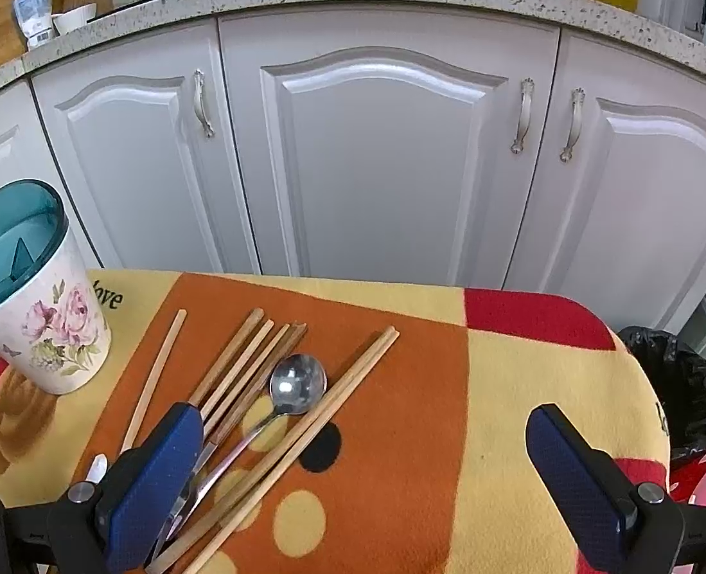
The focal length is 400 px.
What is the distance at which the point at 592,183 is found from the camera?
49.2cm

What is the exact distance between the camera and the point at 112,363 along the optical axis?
0.284 m

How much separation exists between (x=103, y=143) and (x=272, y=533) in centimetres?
71.1

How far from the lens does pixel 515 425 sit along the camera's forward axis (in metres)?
0.240

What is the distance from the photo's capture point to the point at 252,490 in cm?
21.4

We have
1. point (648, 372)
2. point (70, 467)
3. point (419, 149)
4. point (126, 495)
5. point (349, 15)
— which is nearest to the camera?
point (126, 495)

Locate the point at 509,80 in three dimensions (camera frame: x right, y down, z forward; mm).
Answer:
(197, -263, 426)

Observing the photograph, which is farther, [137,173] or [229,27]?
[137,173]

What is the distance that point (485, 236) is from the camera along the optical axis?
0.603 m

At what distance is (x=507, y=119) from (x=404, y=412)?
0.409 metres

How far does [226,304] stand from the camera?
1.077 ft

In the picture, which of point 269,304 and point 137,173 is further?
point 137,173

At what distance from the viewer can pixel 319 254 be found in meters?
0.697

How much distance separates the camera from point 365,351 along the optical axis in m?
0.285

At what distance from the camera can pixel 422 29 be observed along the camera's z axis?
0.403 meters

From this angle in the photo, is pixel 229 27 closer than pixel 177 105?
Yes

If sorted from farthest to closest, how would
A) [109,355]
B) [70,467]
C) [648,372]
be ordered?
[648,372] → [109,355] → [70,467]

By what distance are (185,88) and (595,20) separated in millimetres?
567

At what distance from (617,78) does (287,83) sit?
446mm

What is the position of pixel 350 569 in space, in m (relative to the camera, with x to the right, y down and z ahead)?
(-0.002, 0.156, 0.179)

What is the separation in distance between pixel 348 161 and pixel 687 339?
2.613 ft

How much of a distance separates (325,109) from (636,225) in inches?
20.42

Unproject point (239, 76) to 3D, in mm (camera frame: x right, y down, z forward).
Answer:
(-161, -299, 488)
